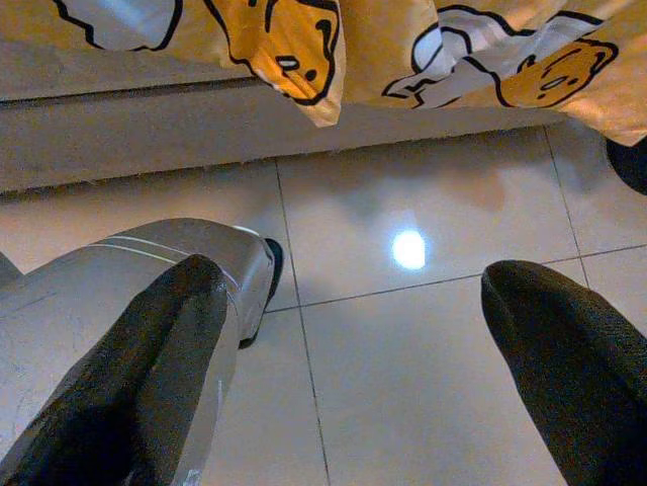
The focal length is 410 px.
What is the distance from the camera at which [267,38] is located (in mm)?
310

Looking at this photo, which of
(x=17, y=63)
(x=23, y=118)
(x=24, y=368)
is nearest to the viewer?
(x=24, y=368)

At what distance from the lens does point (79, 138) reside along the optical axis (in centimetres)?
50.9

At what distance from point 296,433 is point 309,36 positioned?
0.554m

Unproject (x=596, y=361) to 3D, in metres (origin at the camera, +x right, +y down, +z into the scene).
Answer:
(0.043, 0.019, 0.065)

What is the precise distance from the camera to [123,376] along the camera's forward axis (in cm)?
6.0

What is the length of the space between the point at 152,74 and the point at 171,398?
41.6 cm

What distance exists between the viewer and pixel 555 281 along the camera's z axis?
0.266 ft

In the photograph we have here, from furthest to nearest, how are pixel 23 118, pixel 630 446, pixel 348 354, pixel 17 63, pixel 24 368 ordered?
pixel 348 354
pixel 23 118
pixel 17 63
pixel 24 368
pixel 630 446

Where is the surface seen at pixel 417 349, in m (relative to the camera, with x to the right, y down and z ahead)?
(0.148, 0.173, 0.659)

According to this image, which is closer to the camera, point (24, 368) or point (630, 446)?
point (630, 446)

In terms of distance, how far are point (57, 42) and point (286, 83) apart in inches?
7.13

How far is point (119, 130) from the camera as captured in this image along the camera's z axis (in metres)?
0.504

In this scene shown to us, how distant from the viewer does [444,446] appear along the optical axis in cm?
63.9

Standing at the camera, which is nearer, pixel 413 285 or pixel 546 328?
pixel 546 328

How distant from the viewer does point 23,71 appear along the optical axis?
0.383 meters

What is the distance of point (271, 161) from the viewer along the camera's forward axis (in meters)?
0.681

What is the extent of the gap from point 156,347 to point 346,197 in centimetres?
62.9

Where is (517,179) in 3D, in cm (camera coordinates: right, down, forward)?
(33.1, -10.6, 70.7)

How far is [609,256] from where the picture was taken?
2.305 feet

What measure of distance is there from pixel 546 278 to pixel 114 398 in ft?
0.260

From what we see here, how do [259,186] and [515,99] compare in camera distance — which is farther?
[259,186]

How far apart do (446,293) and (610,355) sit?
635 mm
